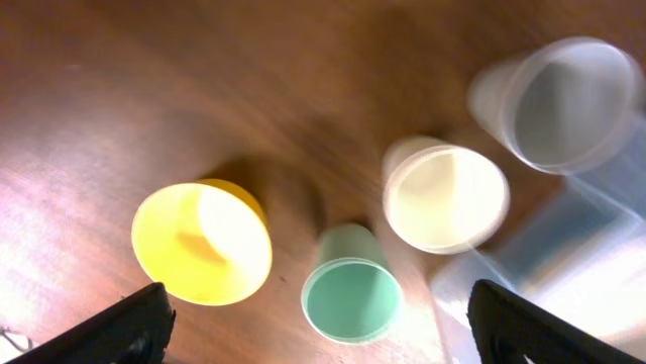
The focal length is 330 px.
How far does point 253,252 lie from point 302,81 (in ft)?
0.575

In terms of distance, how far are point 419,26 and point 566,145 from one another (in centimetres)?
14.1

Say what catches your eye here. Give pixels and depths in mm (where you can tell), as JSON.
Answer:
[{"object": "yellow bowl", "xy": [202, 243], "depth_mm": 335}, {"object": "cream cup", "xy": [447, 197]}, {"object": "grey cup", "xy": [560, 106], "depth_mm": 253}, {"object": "teal cup", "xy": [351, 297], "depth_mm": 303}]

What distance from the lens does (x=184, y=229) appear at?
0.329 meters

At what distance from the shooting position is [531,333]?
0.069 meters

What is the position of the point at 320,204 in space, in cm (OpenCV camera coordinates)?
(-0.5, 2.1, 31.8)

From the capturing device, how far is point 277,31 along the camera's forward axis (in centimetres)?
26.8

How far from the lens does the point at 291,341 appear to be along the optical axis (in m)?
0.377

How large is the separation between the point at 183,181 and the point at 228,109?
85 mm

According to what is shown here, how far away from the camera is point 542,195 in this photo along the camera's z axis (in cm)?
30.9

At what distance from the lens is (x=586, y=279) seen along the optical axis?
305 millimetres

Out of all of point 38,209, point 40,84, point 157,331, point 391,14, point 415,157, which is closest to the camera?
point 157,331

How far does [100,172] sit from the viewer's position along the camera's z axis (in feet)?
1.027

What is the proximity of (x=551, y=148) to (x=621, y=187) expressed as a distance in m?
0.138

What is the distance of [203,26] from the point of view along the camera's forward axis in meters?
0.268

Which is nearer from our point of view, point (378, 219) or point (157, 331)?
point (157, 331)

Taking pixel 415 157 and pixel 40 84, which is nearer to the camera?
pixel 415 157

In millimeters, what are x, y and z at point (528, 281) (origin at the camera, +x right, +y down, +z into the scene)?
(185, 90, 296)
